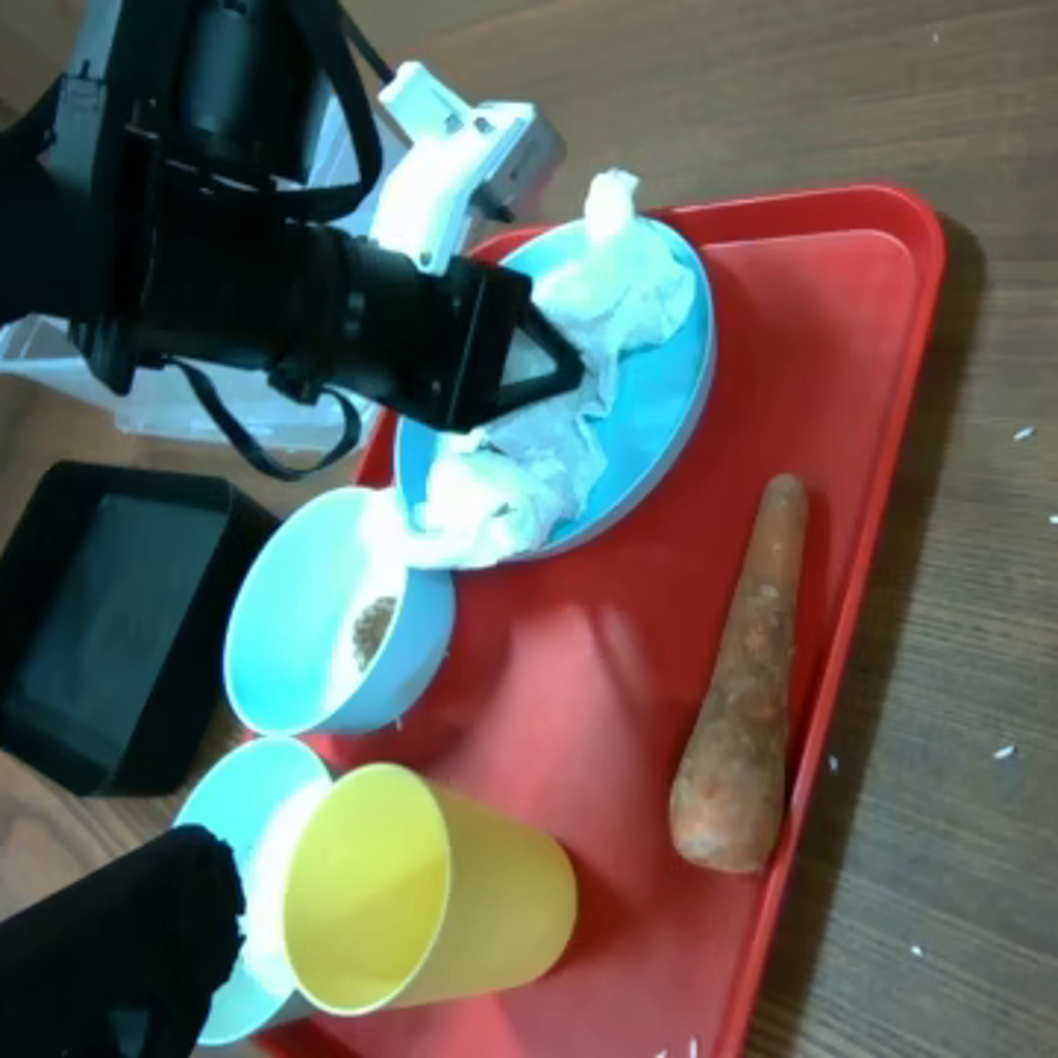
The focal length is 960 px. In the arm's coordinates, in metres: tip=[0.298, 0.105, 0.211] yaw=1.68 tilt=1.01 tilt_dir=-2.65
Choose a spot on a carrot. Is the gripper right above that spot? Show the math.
Carrot: pixel (730, 780)
Where the gripper would land: (1053, 971)
Error right in the picture ≈ -0.082 m
Error up in the picture ≈ 0.055 m
Picture right, in the arm's axes = (cos(yaw), sin(yaw)) = (cos(1.68), sin(1.68)) = (-0.109, 0.994)
Picture up, in the arm's axes = (-sin(yaw), cos(yaw)) = (-0.994, -0.109)
Move = error right * picture right + error up * picture up = -0.082 * (-0.109, 0.994) + 0.055 * (-0.994, -0.109) = (-0.046, -0.088) m
Target = tip + move = (0.298, 0.105) + (-0.046, -0.088) = (0.252, 0.017) m
Length of the move = sqrt((-0.046)^2 + (-0.088)^2) = 0.099 m
Lined up (within 0.02 m)? 0.099 >= 0.02, so no
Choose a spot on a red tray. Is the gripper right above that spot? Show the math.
Red tray: pixel (553, 715)
Where the gripper would land: (1053, 971)
Error right in the picture ≈ -0.178 m
Error up in the picture ≈ 0.098 m
Picture right, in the arm's axes = (cos(yaw), sin(yaw)) = (cos(1.68), sin(1.68)) = (-0.109, 0.994)
Picture up, in the arm's axes = (-sin(yaw), cos(yaw)) = (-0.994, -0.109)
Move = error right * picture right + error up * picture up = -0.178 * (-0.109, 0.994) + 0.098 * (-0.994, -0.109) = (-0.078, -0.188) m
Target = tip + move = (0.298, 0.105) + (-0.078, -0.188) = (0.220, -0.083) m
Length of the move = sqrt((-0.078)^2 + (-0.188)^2) = 0.204 m
Lined up (within 0.02 m)? 0.204 >= 0.02, so no
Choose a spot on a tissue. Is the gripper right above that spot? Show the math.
Tissue: pixel (515, 471)
Where the gripper would land: (1053, 971)
Error right in the picture ≈ -0.168 m
Error up in the picture ≈ 0.185 m
Picture right, in the arm's axes = (cos(yaw), sin(yaw)) = (cos(1.68), sin(1.68)) = (-0.109, 0.994)
Picture up, in the arm's axes = (-sin(yaw), cos(yaw)) = (-0.994, -0.109)
Move = error right * picture right + error up * picture up = -0.168 * (-0.109, 0.994) + 0.185 * (-0.994, -0.109) = (-0.166, -0.187) m
Target = tip + move = (0.298, 0.105) + (-0.166, -0.187) = (0.132, -0.082) m
Length of the move = sqrt((-0.166)^2 + (-0.187)^2) = 0.250 m
Lined up (within 0.02 m)? 0.250 >= 0.02, so no
